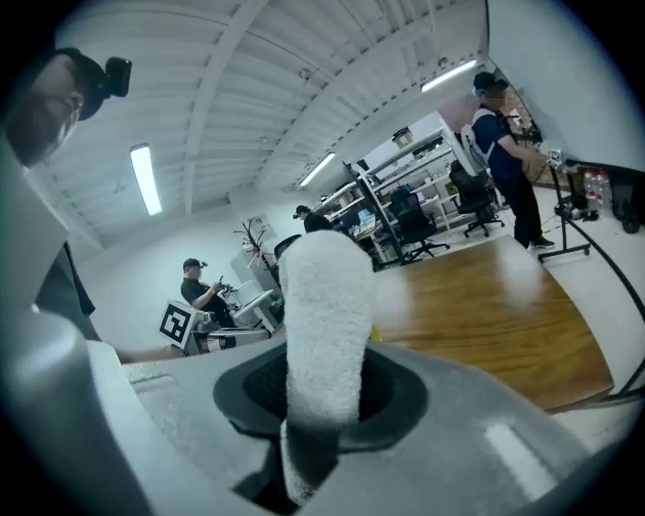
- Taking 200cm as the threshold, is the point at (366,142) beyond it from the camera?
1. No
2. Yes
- 2
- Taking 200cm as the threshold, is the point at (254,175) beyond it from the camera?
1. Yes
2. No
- 1
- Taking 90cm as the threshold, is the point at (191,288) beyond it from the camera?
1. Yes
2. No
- 1
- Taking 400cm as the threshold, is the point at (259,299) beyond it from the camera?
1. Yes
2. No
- 2
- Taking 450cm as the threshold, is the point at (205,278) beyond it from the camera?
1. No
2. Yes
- 1
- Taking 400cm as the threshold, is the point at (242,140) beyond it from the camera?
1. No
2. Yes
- 1
